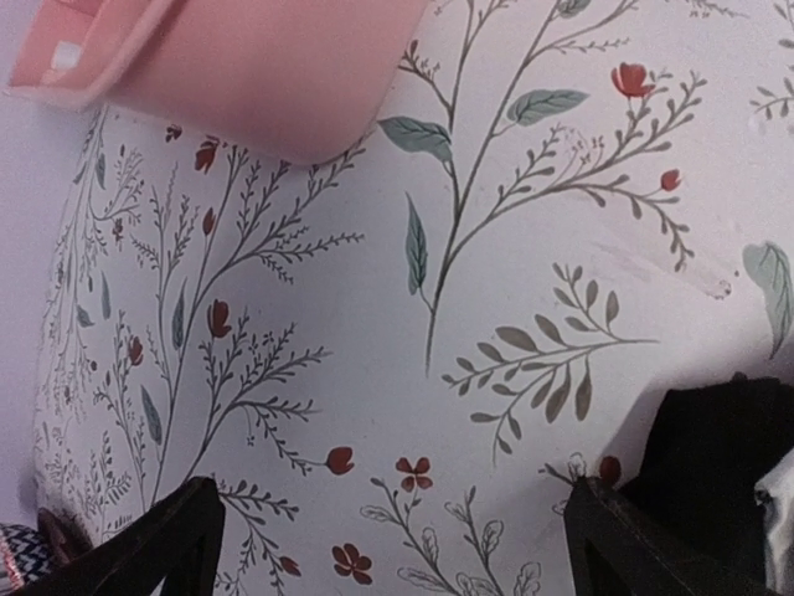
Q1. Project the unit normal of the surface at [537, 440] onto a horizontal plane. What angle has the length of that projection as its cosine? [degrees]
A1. 90

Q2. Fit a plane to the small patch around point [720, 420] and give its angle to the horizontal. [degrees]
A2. 14

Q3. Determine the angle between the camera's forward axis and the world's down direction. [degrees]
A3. 27

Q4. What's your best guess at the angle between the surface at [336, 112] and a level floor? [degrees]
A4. 85

